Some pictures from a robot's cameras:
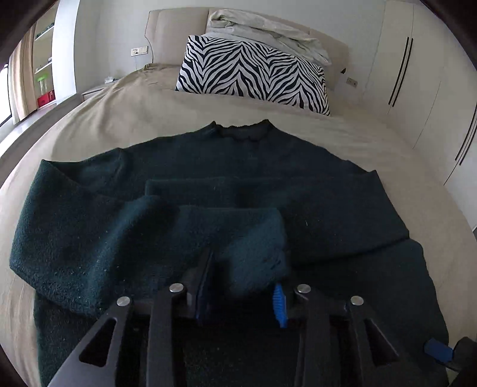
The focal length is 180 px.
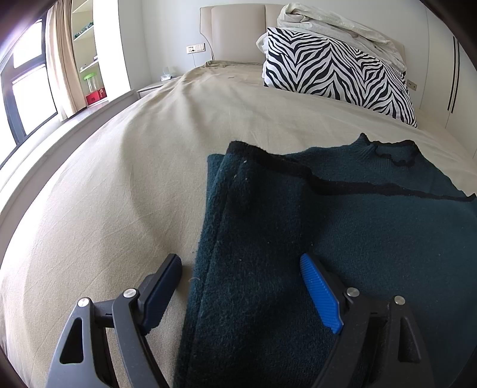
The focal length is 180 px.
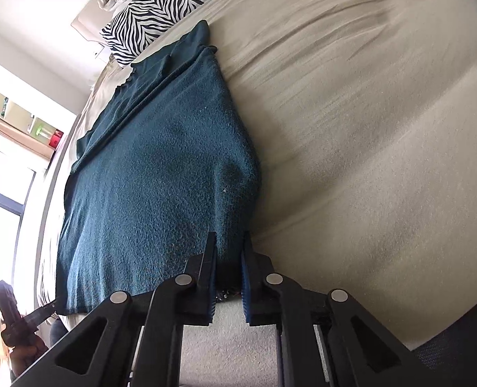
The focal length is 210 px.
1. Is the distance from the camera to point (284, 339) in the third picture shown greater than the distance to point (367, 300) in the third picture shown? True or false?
False
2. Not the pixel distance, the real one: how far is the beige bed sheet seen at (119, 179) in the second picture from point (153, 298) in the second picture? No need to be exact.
About 15cm
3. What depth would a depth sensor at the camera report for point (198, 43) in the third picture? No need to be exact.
About 32cm
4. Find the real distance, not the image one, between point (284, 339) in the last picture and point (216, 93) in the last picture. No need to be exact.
About 23cm
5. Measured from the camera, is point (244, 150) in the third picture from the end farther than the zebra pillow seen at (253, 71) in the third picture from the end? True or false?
False
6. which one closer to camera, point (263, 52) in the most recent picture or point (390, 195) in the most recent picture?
Point (390, 195) in the most recent picture
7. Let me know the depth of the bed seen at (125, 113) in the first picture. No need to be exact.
About 33cm
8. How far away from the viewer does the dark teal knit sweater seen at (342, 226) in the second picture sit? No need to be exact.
About 11cm
